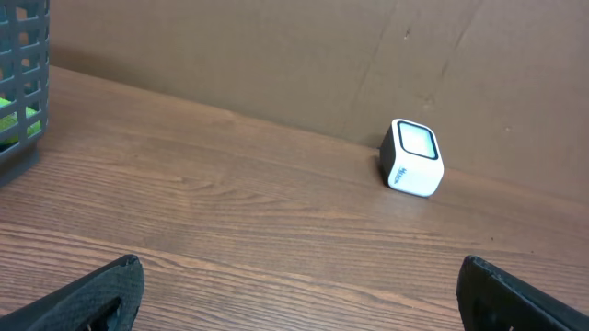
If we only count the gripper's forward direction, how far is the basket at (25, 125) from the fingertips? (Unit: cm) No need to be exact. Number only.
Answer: 21
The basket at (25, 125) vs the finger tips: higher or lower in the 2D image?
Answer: higher
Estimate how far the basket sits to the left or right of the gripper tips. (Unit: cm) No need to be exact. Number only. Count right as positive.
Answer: -26
